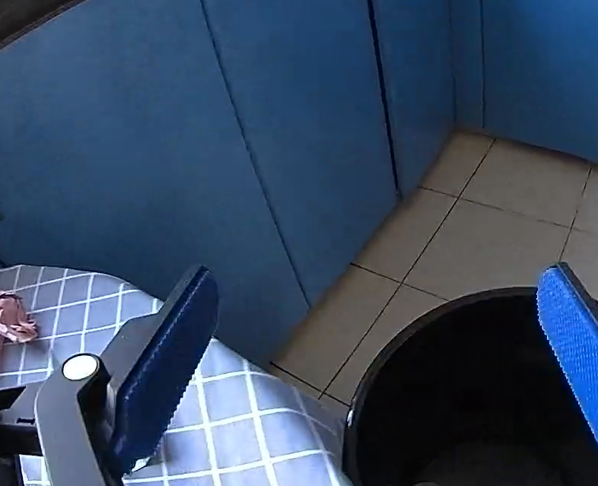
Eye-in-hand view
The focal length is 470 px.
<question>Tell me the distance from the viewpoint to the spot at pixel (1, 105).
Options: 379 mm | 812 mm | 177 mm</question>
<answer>379 mm</answer>
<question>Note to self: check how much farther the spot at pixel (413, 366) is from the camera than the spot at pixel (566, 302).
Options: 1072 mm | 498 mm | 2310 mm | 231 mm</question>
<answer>231 mm</answer>
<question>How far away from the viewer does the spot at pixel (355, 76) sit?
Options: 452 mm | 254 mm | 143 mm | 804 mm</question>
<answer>804 mm</answer>
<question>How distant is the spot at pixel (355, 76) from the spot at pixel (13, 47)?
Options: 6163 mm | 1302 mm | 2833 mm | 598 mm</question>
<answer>598 mm</answer>
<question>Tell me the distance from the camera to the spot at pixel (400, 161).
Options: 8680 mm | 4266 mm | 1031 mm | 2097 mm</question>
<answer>1031 mm</answer>
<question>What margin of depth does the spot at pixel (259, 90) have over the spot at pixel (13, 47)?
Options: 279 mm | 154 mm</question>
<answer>279 mm</answer>
